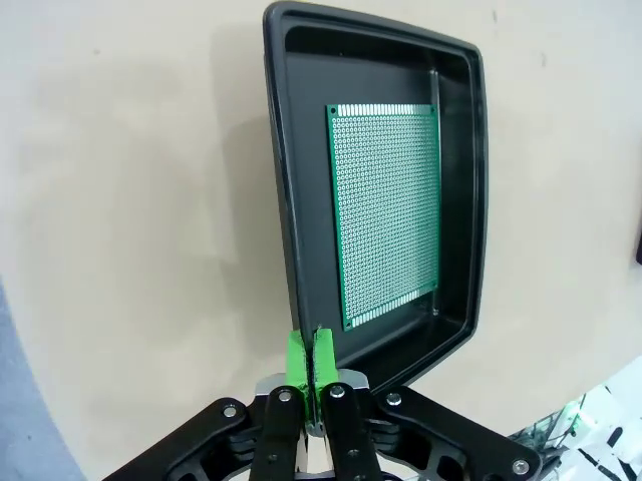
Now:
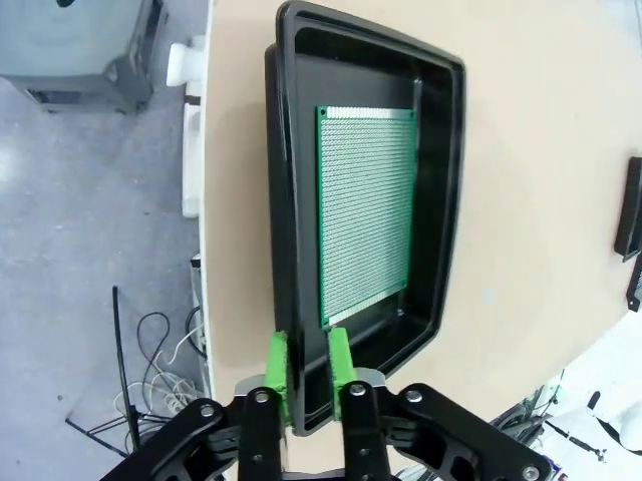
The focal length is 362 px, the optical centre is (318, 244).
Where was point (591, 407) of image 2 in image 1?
[611, 444]
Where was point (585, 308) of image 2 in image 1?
[593, 332]
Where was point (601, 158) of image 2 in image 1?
[604, 130]
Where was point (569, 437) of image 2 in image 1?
[598, 465]
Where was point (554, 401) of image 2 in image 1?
[571, 433]
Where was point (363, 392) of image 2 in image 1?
on the gripper
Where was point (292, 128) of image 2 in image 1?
moved
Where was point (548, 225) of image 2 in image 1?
[503, 215]
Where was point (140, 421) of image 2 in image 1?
hidden
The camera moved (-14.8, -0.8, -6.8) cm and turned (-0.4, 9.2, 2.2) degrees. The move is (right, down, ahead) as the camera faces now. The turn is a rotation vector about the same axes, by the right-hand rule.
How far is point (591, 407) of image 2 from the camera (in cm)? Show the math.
Match in image 1: (611, 444)
Lens distortion: too large to triangulate
Estimated depth ≈ 74.2 cm
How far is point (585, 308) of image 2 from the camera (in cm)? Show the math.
Match in image 1: (593, 332)
Lens distortion: too large to triangulate
Estimated depth ≈ 47.8 cm
